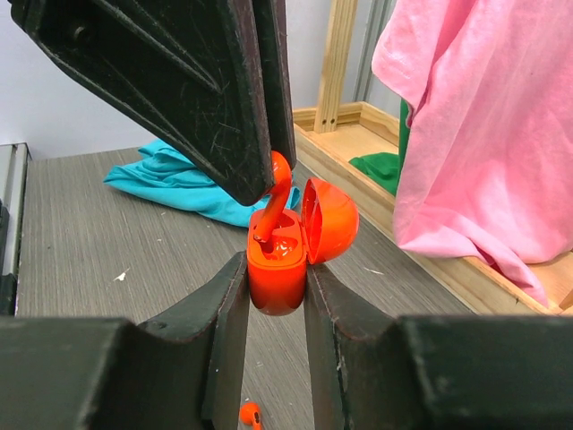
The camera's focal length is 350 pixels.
sensor-to-point x=244, y=253 distance (centimetres) ... 14.1
depth to point x=301, y=137 (centimetres) ... 61.7
point x=206, y=102/point x=208, y=351 farther from lens ... point x=206, y=102
point x=279, y=18 distance from viewpoint (centimetres) ... 11.1
depth of point x=160, y=49 (centimetres) ... 9.6
distance point x=160, y=49 to point x=301, y=137 (centimetres) ... 53.4
